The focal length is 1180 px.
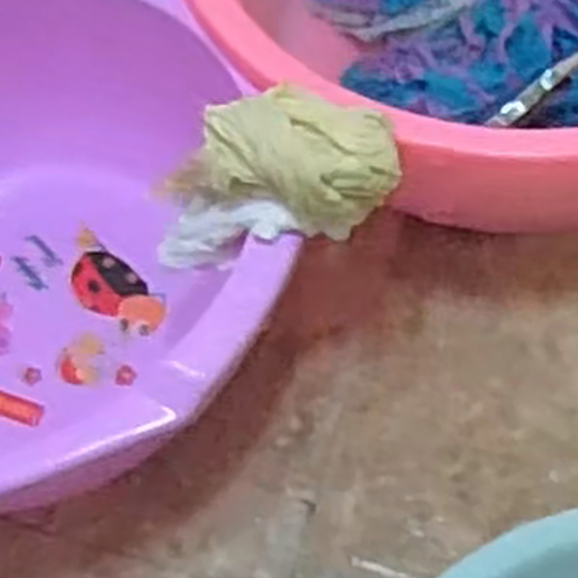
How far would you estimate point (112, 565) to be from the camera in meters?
0.768

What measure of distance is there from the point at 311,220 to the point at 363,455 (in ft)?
0.624

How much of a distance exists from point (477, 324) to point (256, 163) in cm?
25.0

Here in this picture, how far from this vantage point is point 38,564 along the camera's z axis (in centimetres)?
76.5

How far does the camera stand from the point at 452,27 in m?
0.904

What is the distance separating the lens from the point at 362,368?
82.5 centimetres

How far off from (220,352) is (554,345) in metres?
0.271

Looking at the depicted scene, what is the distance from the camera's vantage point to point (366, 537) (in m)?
0.773

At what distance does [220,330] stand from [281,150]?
10.8 cm

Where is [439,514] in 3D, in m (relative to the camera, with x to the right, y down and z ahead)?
(0.097, 0.143, 0.776)

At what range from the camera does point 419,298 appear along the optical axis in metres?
0.847

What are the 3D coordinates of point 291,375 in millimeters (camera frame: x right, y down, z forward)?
(2, 58, 824)

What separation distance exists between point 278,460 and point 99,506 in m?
0.119

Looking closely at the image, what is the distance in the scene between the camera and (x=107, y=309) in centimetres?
87.0

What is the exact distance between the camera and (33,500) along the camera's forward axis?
0.685 m

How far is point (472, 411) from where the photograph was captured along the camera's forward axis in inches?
31.84

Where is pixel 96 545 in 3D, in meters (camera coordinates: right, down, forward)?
(-0.122, 0.161, 0.770)

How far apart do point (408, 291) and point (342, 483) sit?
5.82 inches

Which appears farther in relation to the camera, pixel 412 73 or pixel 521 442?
pixel 412 73
